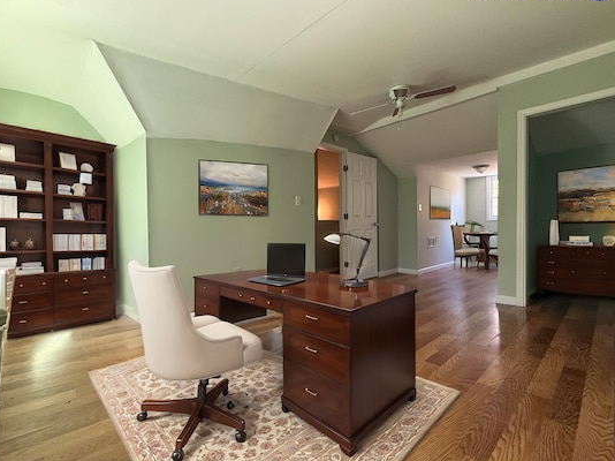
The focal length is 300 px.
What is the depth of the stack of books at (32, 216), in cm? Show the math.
Edge pixels: (18, 215), (43, 216)
Real size: about 27.5 cm
Size in the image = sqrt((43 - 18)^2 + (216 - 215)^2) = 25 px
Depth = focal length * real size / size in the image = 300 * 27.5 / 25 = 330.0 cm
